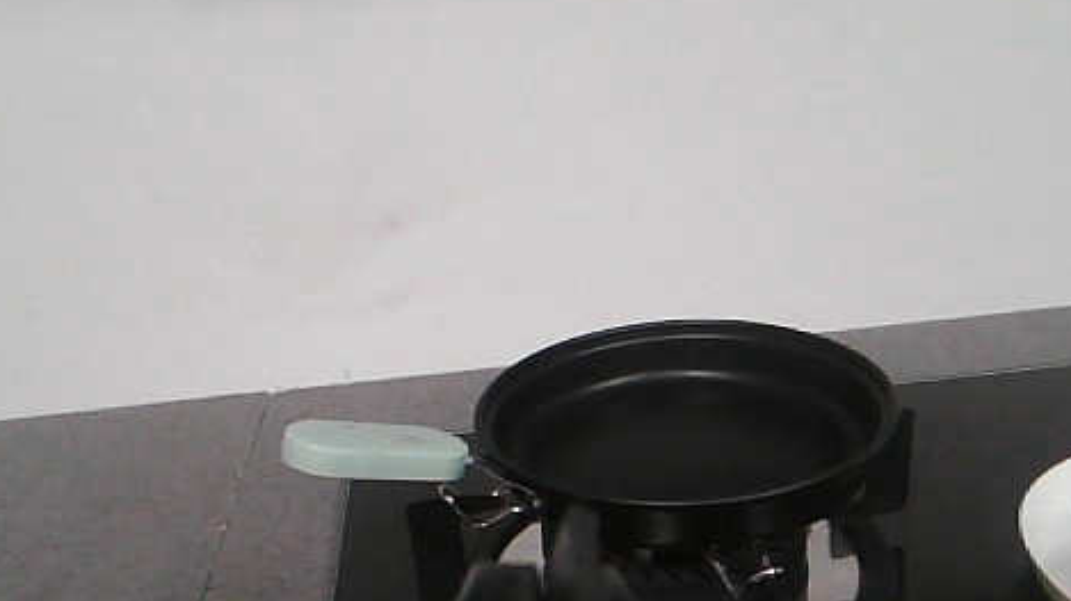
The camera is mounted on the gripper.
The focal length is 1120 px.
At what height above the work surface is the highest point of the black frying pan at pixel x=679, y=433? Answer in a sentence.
It reaches 153 mm.
